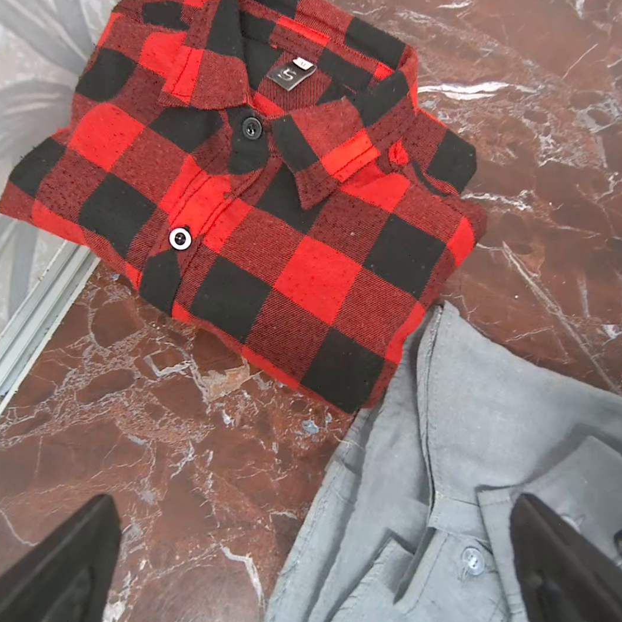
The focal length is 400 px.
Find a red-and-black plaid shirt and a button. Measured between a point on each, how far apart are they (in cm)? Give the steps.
Red-and-black plaid shirt: pixel (279, 215), depth: about 24.0 cm
Button: pixel (181, 238), depth: about 23.2 cm
Offset in the image plane: about 5.8 cm
Depth offset = 24.0 - 23.2 = 0.8 cm
Straight-line distance = sqrt(offset in the image plane^2 + depth offset^2) = sqrt(5.8^2 + 0.8^2) = 5.9 cm
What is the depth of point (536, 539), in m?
0.082
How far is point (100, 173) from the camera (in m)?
0.243
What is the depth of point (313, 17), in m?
0.270
